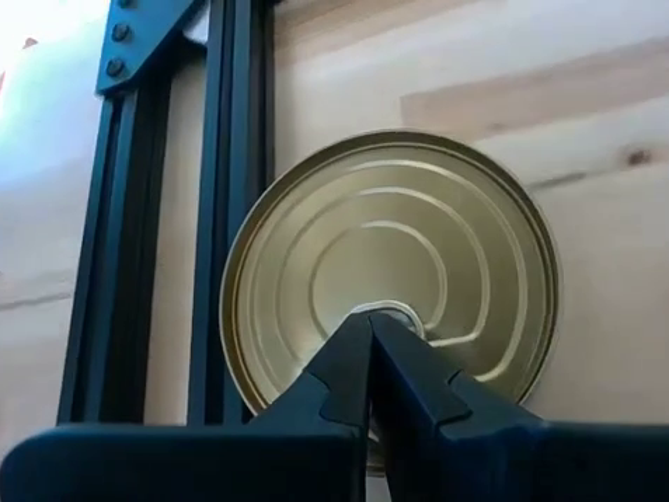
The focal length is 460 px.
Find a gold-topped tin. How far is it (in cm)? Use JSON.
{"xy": [399, 226], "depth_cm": 11.5}
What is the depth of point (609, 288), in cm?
11.7
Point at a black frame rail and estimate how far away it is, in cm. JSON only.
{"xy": [146, 53], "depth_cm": 18.4}
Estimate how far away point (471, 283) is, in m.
0.11
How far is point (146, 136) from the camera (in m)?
0.18
